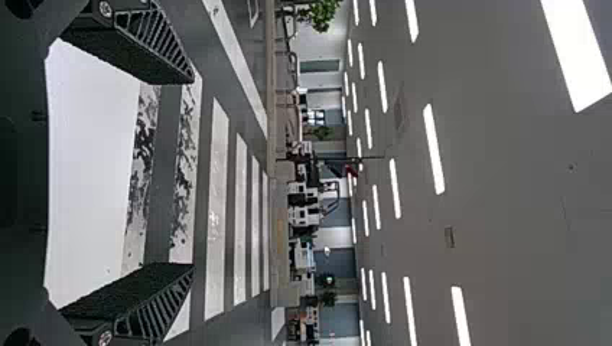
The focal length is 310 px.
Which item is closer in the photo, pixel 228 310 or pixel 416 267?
pixel 228 310

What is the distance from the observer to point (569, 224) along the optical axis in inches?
79.29

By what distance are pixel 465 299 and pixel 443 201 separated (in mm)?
1197

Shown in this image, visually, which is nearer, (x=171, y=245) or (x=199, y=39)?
(x=171, y=245)

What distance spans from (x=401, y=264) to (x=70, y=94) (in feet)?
22.108

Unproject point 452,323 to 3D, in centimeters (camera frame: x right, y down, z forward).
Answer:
(181.6, 195.5, 399.1)

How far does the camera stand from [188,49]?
2.781 meters

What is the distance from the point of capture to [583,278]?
1.937 m

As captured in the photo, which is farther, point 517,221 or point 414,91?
point 414,91

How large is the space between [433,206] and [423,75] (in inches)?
75.91

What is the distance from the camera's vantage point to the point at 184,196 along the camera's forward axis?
99.48 inches

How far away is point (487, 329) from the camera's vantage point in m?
3.129

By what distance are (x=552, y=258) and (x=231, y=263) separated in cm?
308.6

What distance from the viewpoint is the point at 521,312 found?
257.3cm

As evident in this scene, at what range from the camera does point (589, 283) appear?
1.898 m

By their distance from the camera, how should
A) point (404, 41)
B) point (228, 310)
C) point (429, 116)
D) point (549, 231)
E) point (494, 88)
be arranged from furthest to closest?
1. point (404, 41)
2. point (429, 116)
3. point (228, 310)
4. point (494, 88)
5. point (549, 231)

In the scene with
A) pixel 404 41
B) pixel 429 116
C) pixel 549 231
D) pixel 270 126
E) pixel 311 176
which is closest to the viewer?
pixel 549 231

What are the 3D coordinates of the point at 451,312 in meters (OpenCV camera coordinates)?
(1.804, 1.814, 4.010)

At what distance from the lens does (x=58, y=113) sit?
1.416 feet

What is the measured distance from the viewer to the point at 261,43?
6741mm

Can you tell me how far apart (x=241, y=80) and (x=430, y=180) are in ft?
10.414

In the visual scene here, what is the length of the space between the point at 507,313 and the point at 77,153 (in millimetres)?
3387

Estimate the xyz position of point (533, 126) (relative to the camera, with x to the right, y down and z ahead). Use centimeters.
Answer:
(164.7, -33.8, 230.2)
